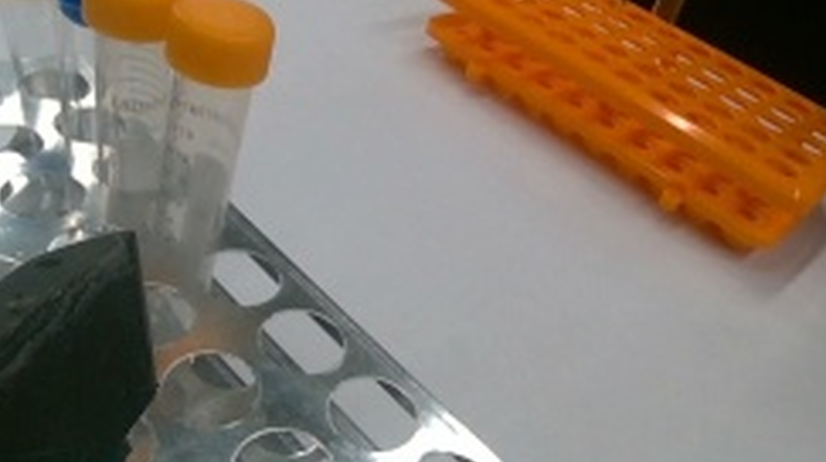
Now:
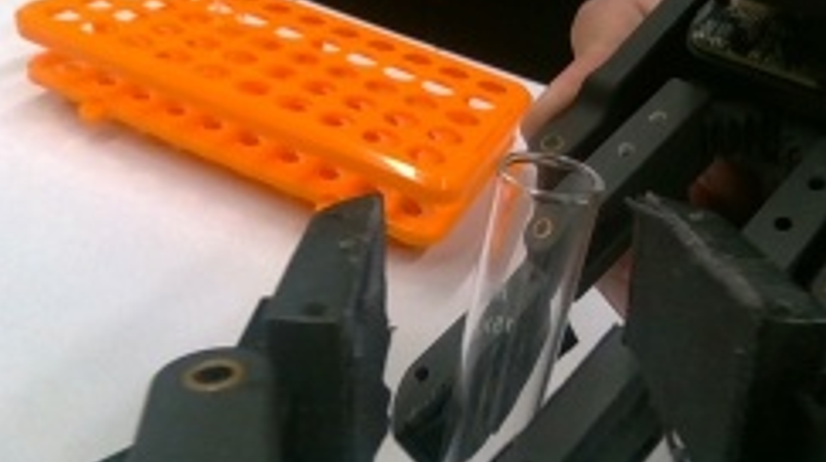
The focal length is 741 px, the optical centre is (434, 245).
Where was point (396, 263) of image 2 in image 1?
[719, 256]
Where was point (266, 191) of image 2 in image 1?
[608, 168]
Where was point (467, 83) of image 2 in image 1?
[809, 117]
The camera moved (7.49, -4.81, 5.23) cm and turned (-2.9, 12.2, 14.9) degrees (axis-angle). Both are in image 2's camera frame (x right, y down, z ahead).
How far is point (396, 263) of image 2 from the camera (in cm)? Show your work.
In image 1: (719, 256)
Lens distortion: small
With the camera's turn undone = (719, 256) rotated by (2.9, -12.2, -14.9) degrees = (540, 169)
Parallax in x = 540 - 396 = 144 px
Pixels from centre = 540 - 434 = 106 px
Depth = (focal length * move right - pixels from centre * move ahead) / parallax = (741 * 7.49 - 106 * 5.23) / 144 = (5550.09 - 554.38) / 144 = 4995.71 / 144 = 34.7 cm
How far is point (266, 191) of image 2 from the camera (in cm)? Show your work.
In image 1: (608, 168)
Lens distortion: small
With the camera's turn undone = (608, 168) rotated by (2.9, -12.2, -14.9) degrees = (420, 111)
Parallax in x = 420 - 266 = 154 px
Pixels from centre = 420 - 434 = -14 px
Depth = (focal length * move right - pixels from centre * move ahead) / parallax = (741 * 7.49 - (-14) * 5.23) / 154 = (5550.09 - (-73.22)) / 154 = 5623.31 / 154 = 36.5 cm
